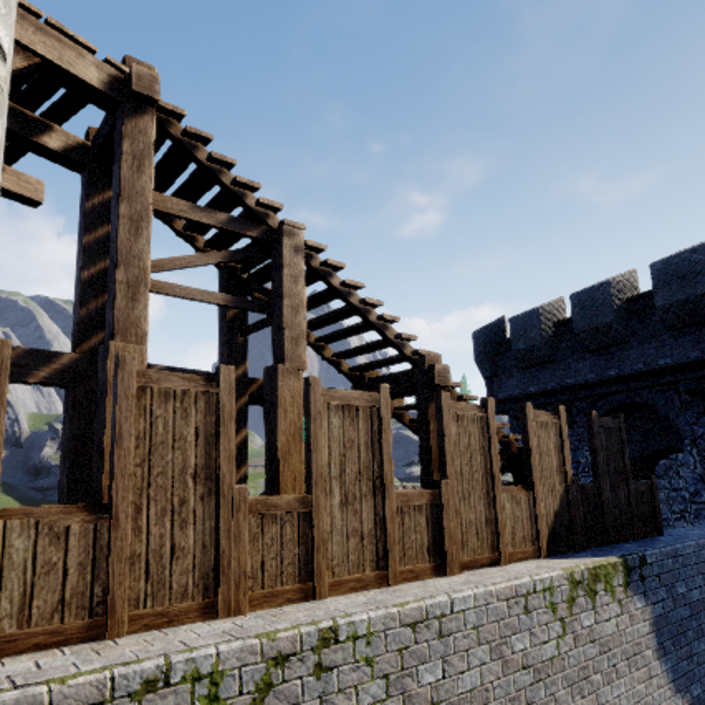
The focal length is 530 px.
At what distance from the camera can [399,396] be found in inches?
342

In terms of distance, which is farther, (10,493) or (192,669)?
(10,493)

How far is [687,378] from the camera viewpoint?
14506mm

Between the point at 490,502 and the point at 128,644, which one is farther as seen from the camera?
the point at 490,502

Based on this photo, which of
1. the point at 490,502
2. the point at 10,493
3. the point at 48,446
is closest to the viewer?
the point at 490,502

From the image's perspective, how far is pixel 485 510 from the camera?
23.2 ft

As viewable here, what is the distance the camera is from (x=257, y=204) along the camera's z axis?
6485 mm

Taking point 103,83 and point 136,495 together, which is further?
point 103,83

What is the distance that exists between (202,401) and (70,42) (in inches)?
150

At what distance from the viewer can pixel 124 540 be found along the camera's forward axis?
3897 mm

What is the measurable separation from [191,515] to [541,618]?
443 centimetres

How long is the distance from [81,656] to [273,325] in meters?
4.05

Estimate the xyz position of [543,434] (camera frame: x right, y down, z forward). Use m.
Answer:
(2.82, 1.26, 8.35)

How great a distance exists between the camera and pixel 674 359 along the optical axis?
1477 centimetres

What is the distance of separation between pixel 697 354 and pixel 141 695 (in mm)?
14925

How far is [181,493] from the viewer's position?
4326 mm

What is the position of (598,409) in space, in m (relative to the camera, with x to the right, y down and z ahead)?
(7.32, 1.79, 17.06)

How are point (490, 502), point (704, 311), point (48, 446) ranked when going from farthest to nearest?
point (48, 446), point (704, 311), point (490, 502)

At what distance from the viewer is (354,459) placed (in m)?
5.76

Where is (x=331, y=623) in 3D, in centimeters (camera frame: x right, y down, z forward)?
(-20, 229, 438)

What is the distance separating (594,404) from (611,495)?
838 cm

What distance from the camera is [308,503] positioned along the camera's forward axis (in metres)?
5.20

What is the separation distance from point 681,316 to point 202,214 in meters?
12.9
